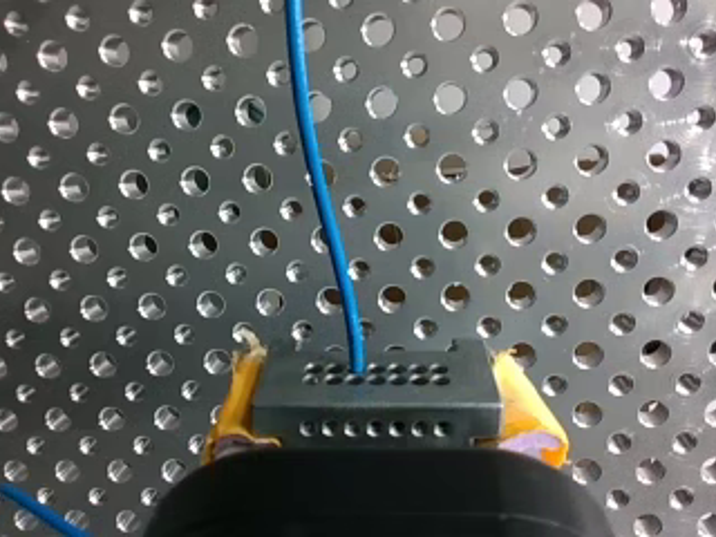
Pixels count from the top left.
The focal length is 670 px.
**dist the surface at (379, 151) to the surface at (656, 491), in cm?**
It comes to 14.1 cm.

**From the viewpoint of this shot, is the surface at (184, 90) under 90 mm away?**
No.

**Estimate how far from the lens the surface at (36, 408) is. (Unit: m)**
That's 0.236 m.

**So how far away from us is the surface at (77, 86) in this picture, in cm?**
Close to 21.0 cm.

